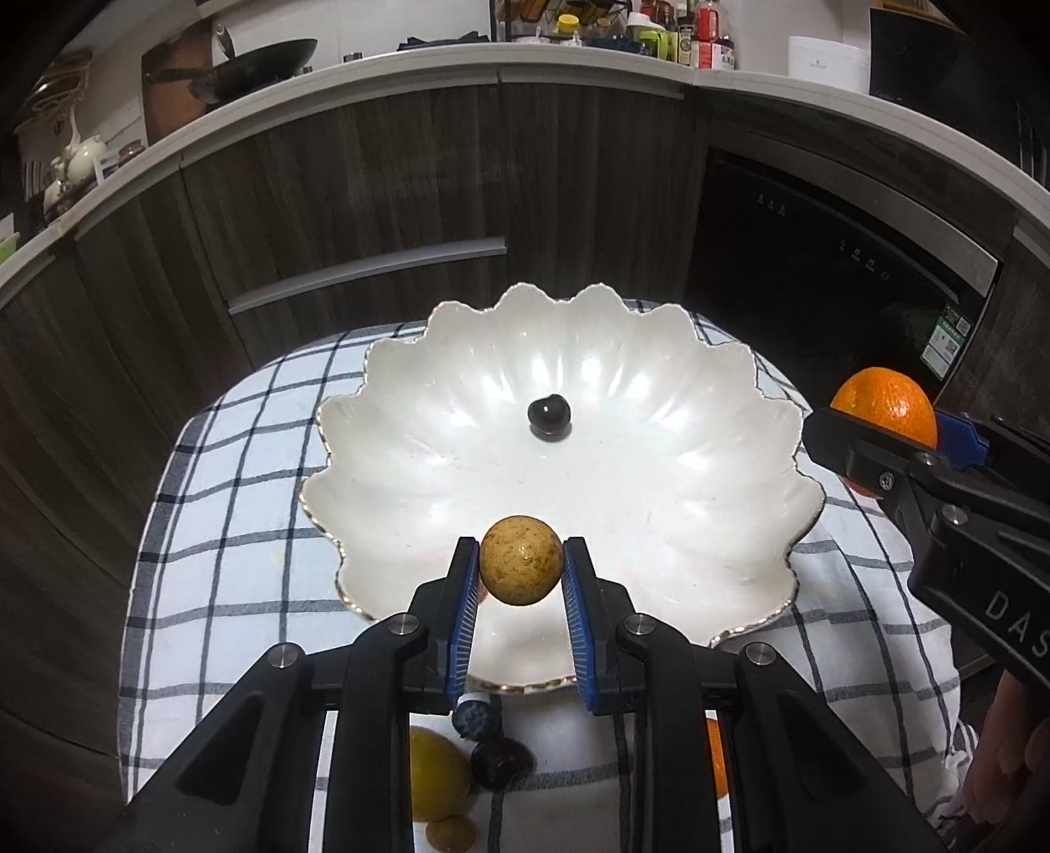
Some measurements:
1. With 12 o'clock as straight ahead, which is closer to the direction of the cloth near (235, 573) for a viewer at the camera looking where it looks: 9 o'clock or 3 o'clock?
9 o'clock.
2. Pushing the cloth near (235, 573) leftward: does that bring it nearer the image centre?
No.
